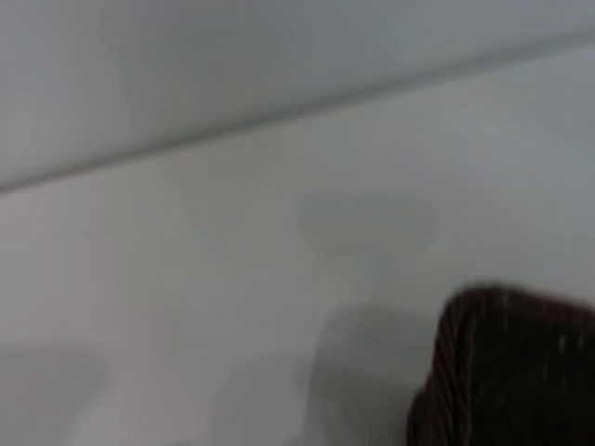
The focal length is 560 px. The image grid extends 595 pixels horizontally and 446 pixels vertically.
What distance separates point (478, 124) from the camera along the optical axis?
21.13 inches

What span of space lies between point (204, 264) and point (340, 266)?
0.10 meters

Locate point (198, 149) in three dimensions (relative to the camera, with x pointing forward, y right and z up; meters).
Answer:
(0.432, -0.071, 0.058)

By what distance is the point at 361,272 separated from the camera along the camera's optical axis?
0.40 meters

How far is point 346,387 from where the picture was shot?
0.35 m

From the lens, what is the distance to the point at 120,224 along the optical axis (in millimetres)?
374

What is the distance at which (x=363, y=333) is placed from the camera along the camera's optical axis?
0.38 metres

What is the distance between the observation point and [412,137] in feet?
1.65

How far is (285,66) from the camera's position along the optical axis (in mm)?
424

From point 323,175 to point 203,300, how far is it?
0.492ft

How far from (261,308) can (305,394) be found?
0.199 feet

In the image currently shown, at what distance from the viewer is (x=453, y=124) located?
52.9cm

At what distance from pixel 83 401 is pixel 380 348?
183mm

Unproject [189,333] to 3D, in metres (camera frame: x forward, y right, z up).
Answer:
(0.344, -0.062, -0.065)

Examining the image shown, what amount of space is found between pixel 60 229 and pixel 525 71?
19.63 inches

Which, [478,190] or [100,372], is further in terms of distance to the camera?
[478,190]

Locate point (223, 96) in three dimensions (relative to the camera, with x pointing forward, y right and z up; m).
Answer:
(0.417, -0.050, 0.095)

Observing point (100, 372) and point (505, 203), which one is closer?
point (100, 372)

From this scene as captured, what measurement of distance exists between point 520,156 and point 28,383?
0.44 meters

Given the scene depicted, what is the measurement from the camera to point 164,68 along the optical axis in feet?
1.20
